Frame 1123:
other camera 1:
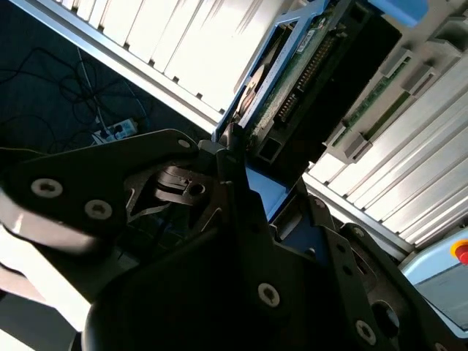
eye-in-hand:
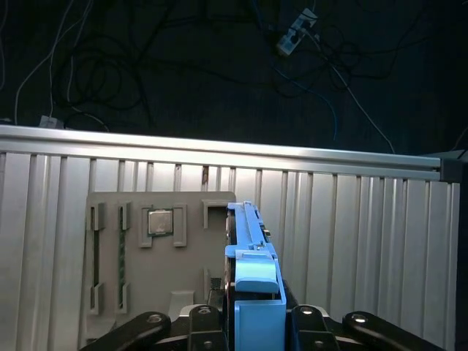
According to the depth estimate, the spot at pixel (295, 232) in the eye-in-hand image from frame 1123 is 17.4 in from the camera.
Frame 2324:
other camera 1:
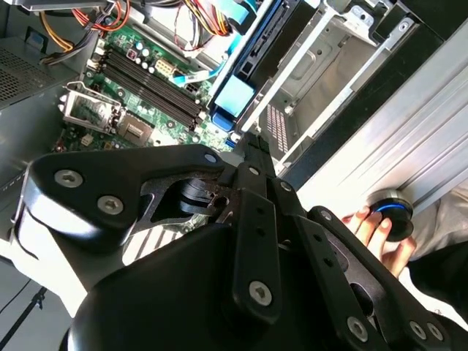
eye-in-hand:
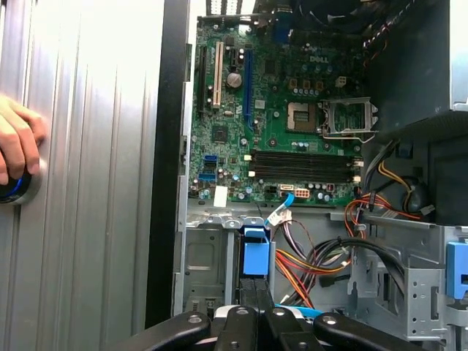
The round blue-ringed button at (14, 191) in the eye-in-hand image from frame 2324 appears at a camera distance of 14.0 in.
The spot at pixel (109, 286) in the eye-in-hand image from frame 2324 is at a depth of 15.1 in.
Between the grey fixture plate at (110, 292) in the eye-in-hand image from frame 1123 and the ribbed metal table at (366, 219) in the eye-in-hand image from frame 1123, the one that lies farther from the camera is the ribbed metal table.
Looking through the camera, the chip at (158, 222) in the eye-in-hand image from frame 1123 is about 15.8 in away.
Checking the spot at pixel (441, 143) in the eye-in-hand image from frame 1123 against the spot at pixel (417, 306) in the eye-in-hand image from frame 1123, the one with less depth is the spot at pixel (417, 306) in the eye-in-hand image from frame 1123.
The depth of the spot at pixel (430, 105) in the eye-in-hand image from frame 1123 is 54.0 in.
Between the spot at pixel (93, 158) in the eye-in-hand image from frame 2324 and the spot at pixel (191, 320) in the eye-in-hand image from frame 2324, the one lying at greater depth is the spot at pixel (93, 158) in the eye-in-hand image from frame 2324.
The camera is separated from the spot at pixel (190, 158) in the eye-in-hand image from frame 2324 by 14.9 in.
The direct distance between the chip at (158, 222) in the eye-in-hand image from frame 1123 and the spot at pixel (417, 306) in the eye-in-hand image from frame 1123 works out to 16.9 in.
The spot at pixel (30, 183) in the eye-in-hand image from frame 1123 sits 15.7 in from the camera.
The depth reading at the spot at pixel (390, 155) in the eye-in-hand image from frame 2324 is 15.1 in.
